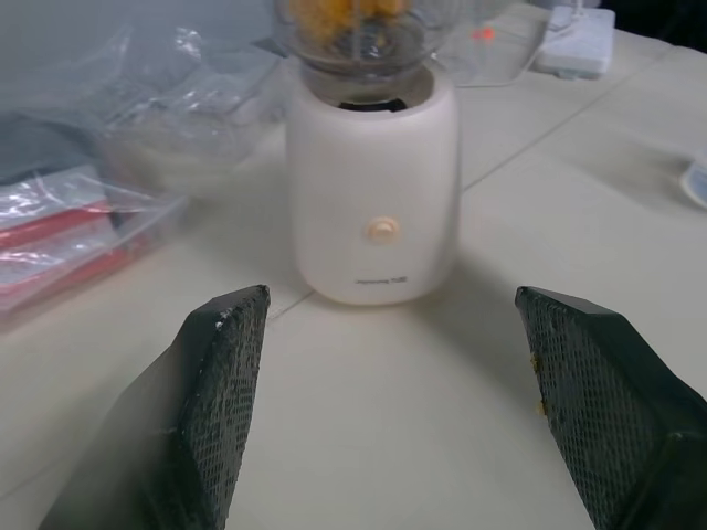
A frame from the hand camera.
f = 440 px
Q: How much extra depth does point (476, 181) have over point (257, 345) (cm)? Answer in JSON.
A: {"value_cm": 33.9}
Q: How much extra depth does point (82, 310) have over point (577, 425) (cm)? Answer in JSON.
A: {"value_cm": 28.0}
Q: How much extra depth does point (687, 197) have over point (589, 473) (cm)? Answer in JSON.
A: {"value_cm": 33.7}
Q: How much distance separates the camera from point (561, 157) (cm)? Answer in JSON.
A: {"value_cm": 45.5}
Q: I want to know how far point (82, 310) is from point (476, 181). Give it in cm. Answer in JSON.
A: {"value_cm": 37.6}
